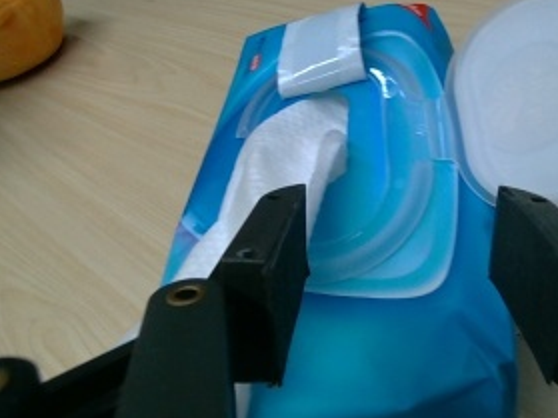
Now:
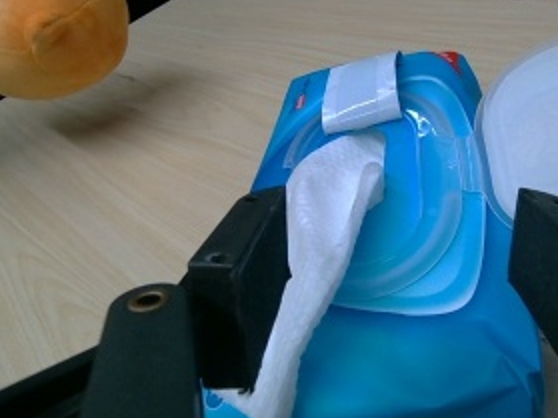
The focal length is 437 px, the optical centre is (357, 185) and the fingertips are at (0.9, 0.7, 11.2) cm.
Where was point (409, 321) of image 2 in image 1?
[376, 306]
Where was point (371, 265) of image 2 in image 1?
[334, 244]
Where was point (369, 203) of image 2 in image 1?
[329, 176]
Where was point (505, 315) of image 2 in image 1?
[476, 299]
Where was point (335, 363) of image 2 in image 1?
[302, 357]
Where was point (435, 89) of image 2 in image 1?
[402, 45]
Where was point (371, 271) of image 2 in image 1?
[334, 250]
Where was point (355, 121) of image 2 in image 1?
[314, 82]
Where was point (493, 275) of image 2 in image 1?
[466, 253]
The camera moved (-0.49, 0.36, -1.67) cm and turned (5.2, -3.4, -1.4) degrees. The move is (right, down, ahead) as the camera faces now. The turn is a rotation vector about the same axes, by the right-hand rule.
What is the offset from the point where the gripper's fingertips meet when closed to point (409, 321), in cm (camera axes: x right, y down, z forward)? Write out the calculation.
Match in image 1: (376, 306)
Lens distortion: small
Corrected for the turn = (376, 306) rotated by (-5.2, 3.4, 1.4) degrees = (399, 351)
Shift in y = 351 - 321 = 30 px
Pixels from centre = 351 - 185 = 166 px
Depth = (focal length · move down - pixels from centre · move ahead) / shift = (437 · 0.36 - 166 · (-1.67)) / 30 = (157.32 - (-277.22)) / 30 = 434.54 / 30 = 14.5 cm
Right of the camera = (x - centre x) · depth / focal length = (409 - 357) · 14.5 / 437 = 1.7 cm
Down from the camera = (y - centre y) · depth / focal length = (321 - 185) · 14.5 / 437 = 4.5 cm
From the fingertips = (right, down, depth) - fingertips = (1.7, 4.5, 14.5) - (0.9, 0.7, 11.2) = (0.8, 3.8, 3.3) cm
Between the fingers? no
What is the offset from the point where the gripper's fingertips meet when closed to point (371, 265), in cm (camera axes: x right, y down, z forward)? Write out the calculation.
Match in image 1: (334, 244)
Lens distortion: small
Corrected for the turn = (334, 244) rotated by (-5.2, 3.4, 1.4) degrees = (358, 285)
Shift in y = 285 - 265 = 20 px
Pixels from centre = 285 - 185 = 100 px
Depth = (focal length · move down - pixels from centre · move ahead) / shift = (437 · 0.36 - 100 · (-1.67)) / 20 = (157.32 - (-167)) / 20 = 324.32 / 20 = 16.2 cm
Right of the camera = (x - centre x) · depth / focal length = (371 - 357) · 16.2 / 437 = 0.5 cm
Down from the camera = (y - centre y) · depth / focal length = (265 - 185) · 16.2 / 437 = 3.0 cm
From the fingertips = (right, down, depth) - fingertips = (0.5, 3.0, 16.2) - (0.9, 0.7, 11.2) = (-0.4, 2.3, 5.0) cm
Between the fingers? no
